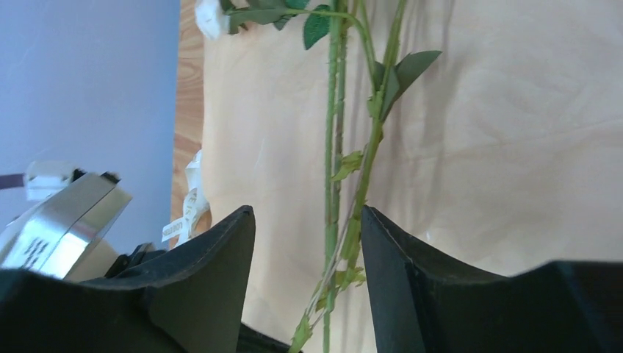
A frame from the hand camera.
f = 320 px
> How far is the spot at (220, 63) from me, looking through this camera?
391 mm
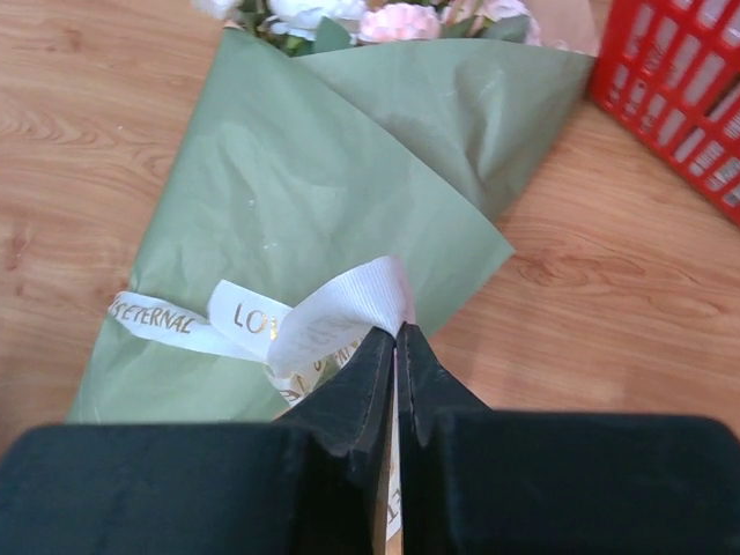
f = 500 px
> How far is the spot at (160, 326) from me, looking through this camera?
276 mm
